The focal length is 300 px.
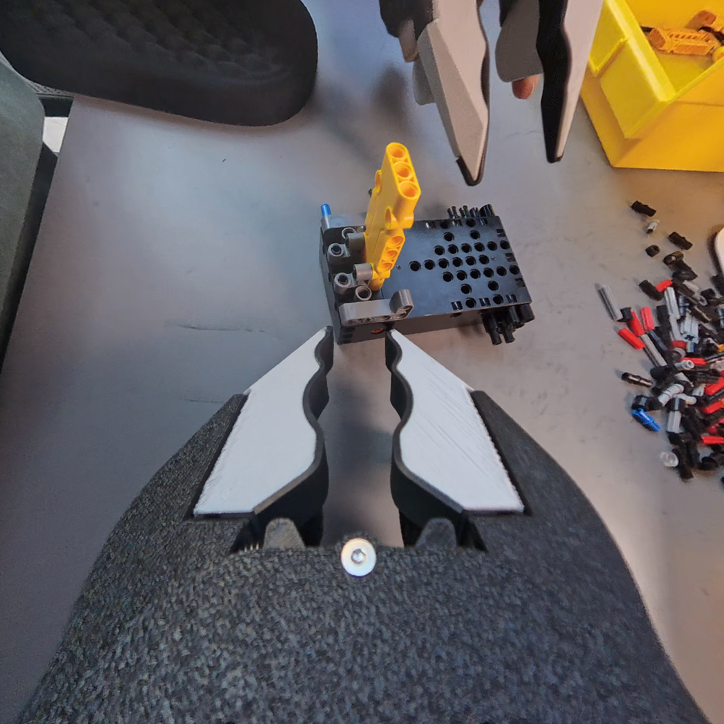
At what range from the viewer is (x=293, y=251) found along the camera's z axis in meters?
0.176

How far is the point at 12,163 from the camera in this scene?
0.130m

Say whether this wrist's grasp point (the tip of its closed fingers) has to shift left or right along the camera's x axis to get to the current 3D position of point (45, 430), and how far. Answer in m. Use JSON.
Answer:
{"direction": "left", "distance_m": 0.136}

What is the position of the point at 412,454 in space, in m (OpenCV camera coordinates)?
(0.013, 0.023, 0.075)

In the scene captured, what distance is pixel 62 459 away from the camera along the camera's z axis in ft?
0.424

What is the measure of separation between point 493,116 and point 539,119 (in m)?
0.040

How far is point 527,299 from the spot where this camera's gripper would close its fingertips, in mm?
89

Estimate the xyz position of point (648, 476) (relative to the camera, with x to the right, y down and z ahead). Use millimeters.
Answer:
(159, 64, 169)

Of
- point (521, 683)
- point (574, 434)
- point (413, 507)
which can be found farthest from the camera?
point (574, 434)

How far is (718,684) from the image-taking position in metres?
0.144

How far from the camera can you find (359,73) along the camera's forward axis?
0.227m

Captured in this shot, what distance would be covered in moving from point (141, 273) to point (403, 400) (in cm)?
15.2

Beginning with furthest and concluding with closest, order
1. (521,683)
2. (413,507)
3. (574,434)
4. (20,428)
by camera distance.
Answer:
(574,434), (20,428), (413,507), (521,683)

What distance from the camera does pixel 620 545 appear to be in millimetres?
156

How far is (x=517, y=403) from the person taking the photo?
170 mm

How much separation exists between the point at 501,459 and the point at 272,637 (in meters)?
0.058

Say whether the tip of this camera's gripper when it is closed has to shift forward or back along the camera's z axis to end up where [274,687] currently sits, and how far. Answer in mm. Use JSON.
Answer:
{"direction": "back", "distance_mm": 114}

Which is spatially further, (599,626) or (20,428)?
(20,428)

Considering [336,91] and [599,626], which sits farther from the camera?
[336,91]

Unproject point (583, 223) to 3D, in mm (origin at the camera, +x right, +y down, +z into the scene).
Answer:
(159, -99, 218)

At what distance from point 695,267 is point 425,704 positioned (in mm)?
319

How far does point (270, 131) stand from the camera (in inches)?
7.81

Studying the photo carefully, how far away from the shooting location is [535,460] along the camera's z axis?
0.241 feet

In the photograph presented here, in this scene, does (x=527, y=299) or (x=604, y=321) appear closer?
(x=527, y=299)

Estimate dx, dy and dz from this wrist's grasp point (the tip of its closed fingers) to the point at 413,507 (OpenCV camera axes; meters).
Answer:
(0.012, 0.049, -0.080)

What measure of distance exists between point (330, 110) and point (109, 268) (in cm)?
17.6

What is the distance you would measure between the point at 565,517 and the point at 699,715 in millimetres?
26
